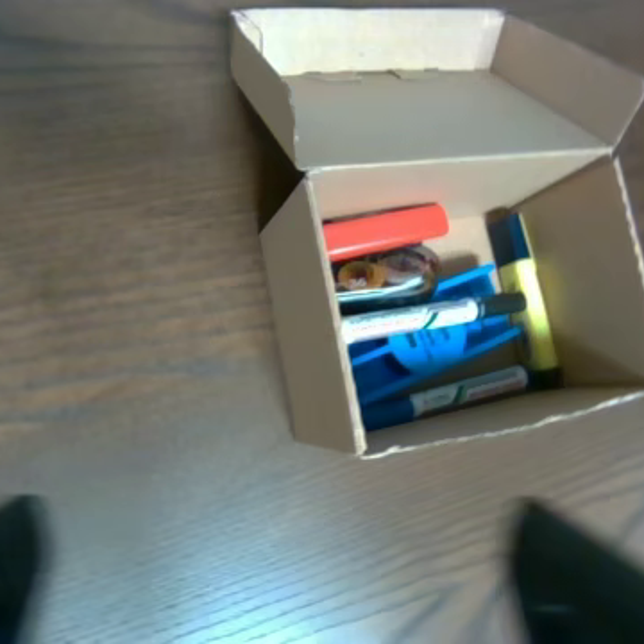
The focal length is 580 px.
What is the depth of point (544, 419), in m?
0.294
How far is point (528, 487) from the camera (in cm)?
39.9
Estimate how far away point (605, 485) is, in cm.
41.4
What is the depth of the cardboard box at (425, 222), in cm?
33.3
